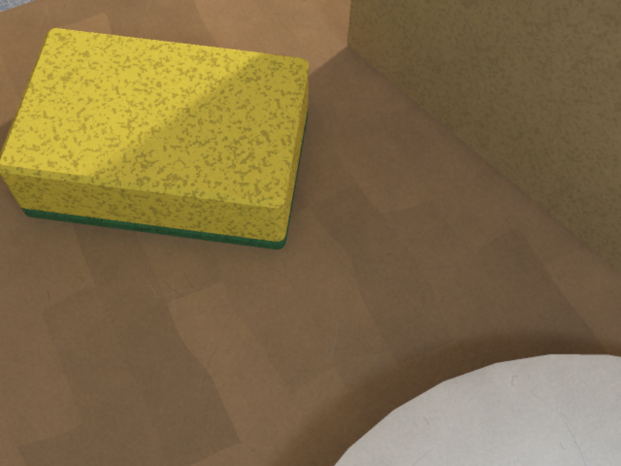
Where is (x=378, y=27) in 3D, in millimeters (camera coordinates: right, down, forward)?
(28, -85, 325)

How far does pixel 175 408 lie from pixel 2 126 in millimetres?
145

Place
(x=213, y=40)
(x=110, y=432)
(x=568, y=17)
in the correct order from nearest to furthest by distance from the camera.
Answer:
(x=568, y=17) → (x=110, y=432) → (x=213, y=40)

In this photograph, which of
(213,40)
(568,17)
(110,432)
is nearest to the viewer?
(568,17)

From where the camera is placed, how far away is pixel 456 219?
1.029ft

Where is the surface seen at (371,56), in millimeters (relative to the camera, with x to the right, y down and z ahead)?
(27, -77, 344)

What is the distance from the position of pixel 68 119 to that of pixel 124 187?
1.43 inches

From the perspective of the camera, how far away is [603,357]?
0.27m

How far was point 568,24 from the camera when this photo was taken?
9.64 inches

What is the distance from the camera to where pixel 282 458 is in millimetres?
269

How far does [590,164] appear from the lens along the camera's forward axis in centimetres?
27.7

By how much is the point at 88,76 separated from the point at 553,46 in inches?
6.65

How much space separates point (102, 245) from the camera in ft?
1.00

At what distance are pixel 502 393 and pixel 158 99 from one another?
0.16 m

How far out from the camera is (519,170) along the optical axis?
31.2cm

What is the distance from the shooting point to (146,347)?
287mm

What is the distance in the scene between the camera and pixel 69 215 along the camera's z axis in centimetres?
30.5

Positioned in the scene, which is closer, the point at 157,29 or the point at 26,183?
the point at 26,183

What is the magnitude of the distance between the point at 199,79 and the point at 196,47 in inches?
0.62

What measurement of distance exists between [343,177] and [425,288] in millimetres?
58

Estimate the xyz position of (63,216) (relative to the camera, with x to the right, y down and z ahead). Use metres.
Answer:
(-0.096, -0.007, 0.305)

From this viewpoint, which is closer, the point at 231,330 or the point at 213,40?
the point at 231,330
